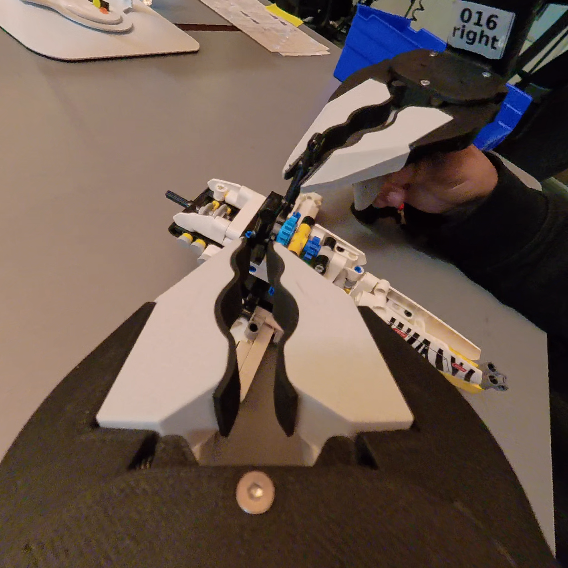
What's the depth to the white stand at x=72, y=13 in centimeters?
32.5
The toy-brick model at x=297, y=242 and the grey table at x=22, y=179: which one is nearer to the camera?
toy-brick model
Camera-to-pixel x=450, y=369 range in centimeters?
18.6
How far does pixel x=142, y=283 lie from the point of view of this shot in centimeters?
18.9
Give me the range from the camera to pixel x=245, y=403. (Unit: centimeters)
17.5
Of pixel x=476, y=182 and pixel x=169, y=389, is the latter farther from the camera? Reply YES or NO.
NO
